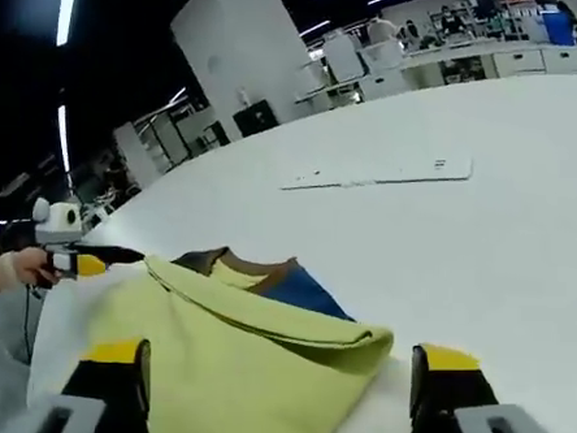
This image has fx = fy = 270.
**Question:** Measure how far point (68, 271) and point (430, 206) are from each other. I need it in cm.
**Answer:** around 43.6 cm

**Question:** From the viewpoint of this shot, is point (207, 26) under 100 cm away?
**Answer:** no

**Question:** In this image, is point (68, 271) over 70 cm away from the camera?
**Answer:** no

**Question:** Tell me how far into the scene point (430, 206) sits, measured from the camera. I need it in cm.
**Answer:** around 23.8 cm

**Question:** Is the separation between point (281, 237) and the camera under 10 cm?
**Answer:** no

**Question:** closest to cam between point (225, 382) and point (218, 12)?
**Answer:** point (225, 382)

